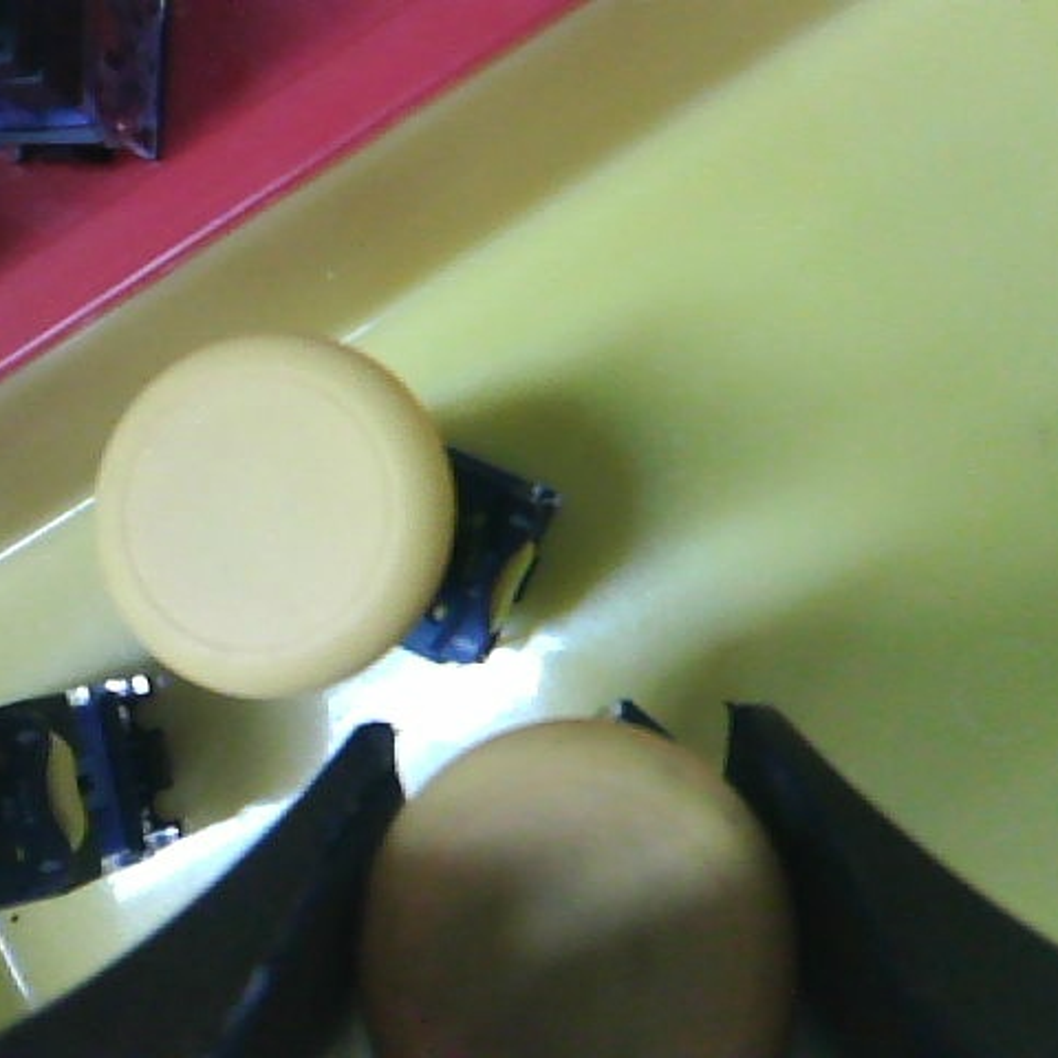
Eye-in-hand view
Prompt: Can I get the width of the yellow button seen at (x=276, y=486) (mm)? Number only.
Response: 38

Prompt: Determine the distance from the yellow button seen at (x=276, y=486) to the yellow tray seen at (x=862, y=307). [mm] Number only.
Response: 109

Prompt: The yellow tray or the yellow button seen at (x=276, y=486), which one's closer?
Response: yellow button

